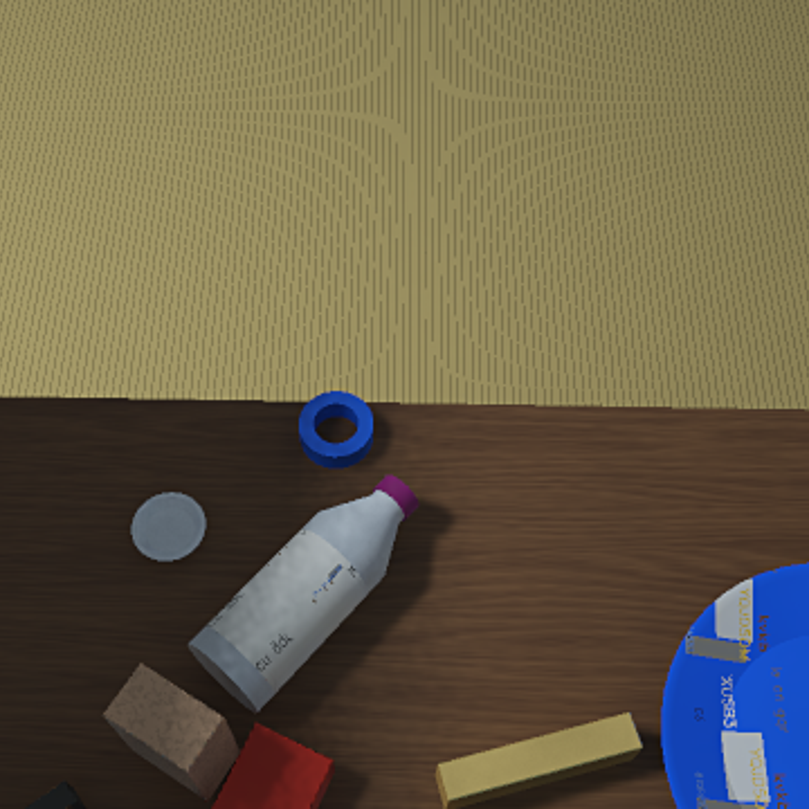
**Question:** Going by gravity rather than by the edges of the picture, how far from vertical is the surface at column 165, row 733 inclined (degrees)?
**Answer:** 90°

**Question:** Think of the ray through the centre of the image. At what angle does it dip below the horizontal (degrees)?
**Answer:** 61°

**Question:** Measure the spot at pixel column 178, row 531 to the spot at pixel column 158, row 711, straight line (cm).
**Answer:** 17.0 cm

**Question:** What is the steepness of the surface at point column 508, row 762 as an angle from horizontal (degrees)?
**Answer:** 0°

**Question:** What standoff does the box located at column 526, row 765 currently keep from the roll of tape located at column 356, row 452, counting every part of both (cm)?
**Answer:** 21.9 cm

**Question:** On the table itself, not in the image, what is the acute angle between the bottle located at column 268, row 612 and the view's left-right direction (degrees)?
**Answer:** 49°

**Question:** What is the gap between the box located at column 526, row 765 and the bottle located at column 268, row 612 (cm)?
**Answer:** 10.3 cm

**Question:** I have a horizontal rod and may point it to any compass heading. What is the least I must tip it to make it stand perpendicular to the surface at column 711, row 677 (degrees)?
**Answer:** 66°

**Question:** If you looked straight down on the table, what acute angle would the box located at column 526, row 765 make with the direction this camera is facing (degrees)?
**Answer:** 72°

